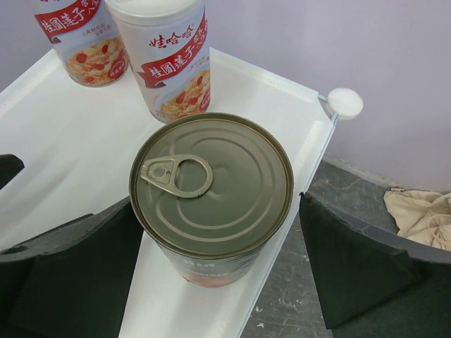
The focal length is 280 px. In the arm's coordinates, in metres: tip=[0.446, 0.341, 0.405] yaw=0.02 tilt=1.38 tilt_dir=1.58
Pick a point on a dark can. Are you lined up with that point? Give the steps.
Dark can: pixel (211, 186)
Spot straight below the gripper: (222, 200)
Error right in the image ~ -0.005 m
Error up in the image ~ -0.005 m (measured parallel to the ground, though from here the point appears above the landing spot)
Image right, in the arm's axes = (cos(yaw), sin(yaw)) = (cos(0.02), sin(0.02)) = (1.000, 0.020)
Image up, in the arm's axes = (-sin(yaw), cos(yaw)) = (-0.020, 1.000)
Move = error right * image right + error up * image up = -0.005 * (1.000, 0.020) + (-0.005) * (-0.020, 1.000) = (-0.005, -0.005) m
Target = tip + move = (0.446, 0.341) + (-0.005, -0.005) = (0.441, 0.336) m
Length of the move = sqrt((-0.005)**2 + (-0.005)**2) = 0.007 m
Lined up (within 0.02 m)? 0.007 < 0.02, so yes
